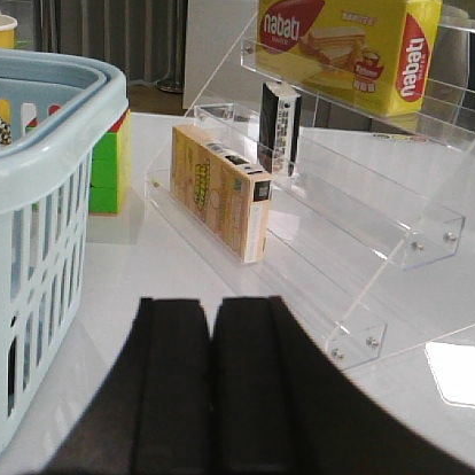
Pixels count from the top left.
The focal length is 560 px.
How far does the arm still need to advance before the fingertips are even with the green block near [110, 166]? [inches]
That'd be 16.8 in.
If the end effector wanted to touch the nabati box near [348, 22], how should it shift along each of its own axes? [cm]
The fingertips will meet the nabati box near [348, 22] after a gripper-frame move of 11.5 cm to the right, 3.4 cm up and 38.6 cm forward.
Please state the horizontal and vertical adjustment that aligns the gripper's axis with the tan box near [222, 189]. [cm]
In the end effector's frame, pointing the fingers straight at the tan box near [222, 189] calls for a shift of 1.3 cm to the right and 10.9 cm down.
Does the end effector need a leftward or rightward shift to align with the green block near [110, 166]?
Left.
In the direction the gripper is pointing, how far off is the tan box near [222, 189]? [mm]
377 mm ahead.
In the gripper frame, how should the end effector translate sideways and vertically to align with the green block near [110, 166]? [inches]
Aligning the claw with the green block near [110, 166] in the gripper's frame takes 3.7 in to the left and 4.1 in down.
